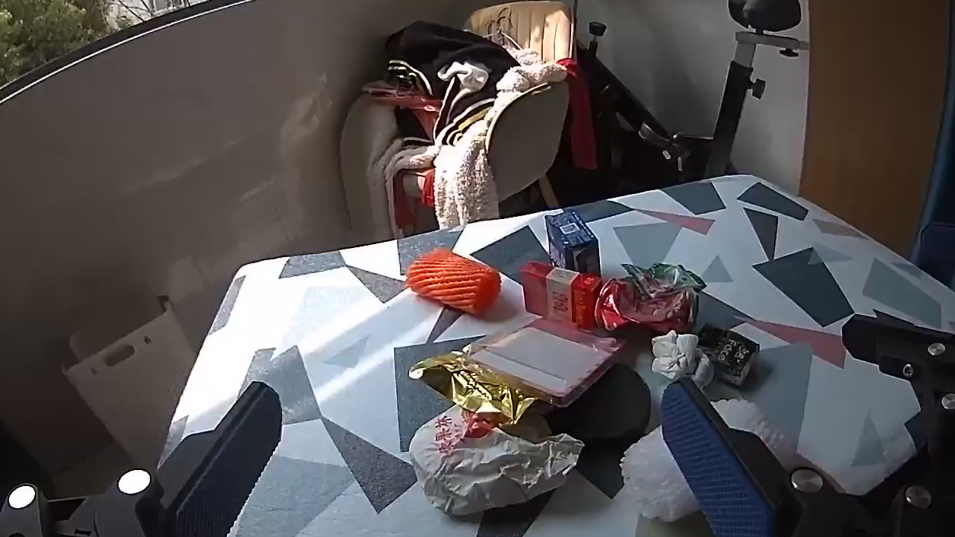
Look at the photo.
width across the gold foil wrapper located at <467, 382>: 1.5 inches.
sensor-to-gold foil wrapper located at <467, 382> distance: 15.2 inches.
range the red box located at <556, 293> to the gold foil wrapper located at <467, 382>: 6.1 inches.
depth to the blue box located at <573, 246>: 19.4 inches.
